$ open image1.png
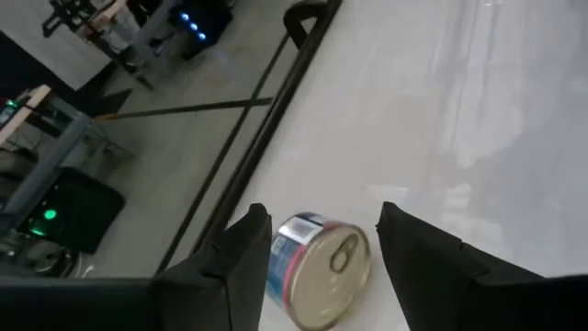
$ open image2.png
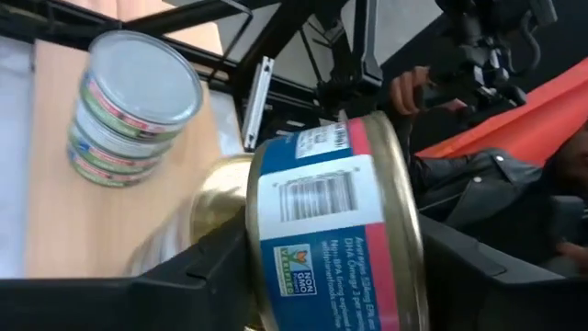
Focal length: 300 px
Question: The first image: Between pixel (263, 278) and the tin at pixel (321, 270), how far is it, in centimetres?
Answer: 14.2

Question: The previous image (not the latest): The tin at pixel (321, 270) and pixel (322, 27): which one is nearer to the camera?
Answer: tin at pixel (321, 270)

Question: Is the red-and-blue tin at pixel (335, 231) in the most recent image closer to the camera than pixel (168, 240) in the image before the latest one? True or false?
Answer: True.

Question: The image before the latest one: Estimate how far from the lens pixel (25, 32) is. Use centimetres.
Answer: 303.8

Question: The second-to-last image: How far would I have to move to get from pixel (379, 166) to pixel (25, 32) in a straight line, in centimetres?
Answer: 419.3

